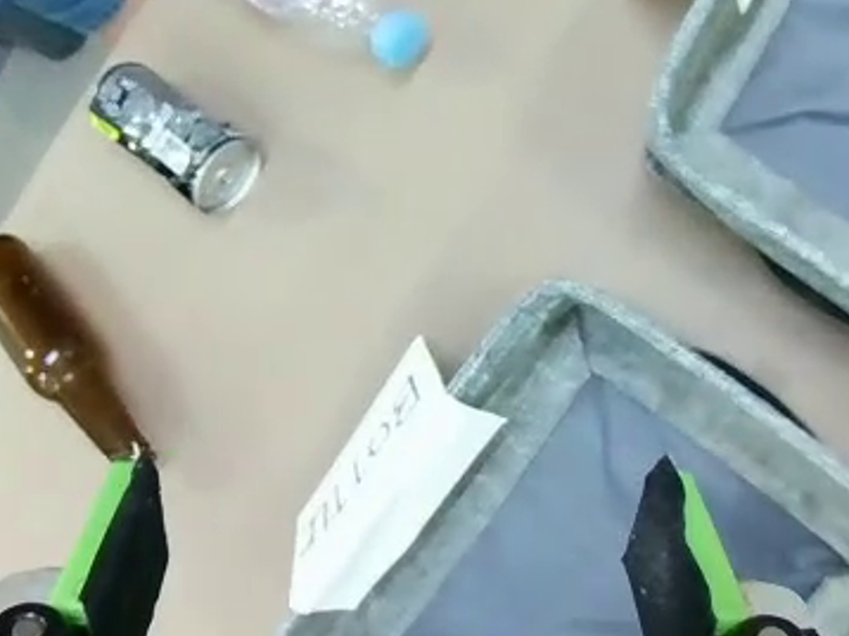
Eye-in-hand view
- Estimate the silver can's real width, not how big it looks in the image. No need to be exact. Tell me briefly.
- The estimated width of the silver can is 4 cm.
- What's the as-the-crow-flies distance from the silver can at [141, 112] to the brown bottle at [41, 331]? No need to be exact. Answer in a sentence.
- The brown bottle at [41, 331] lies at a distance from the silver can at [141, 112] of about 16 cm.
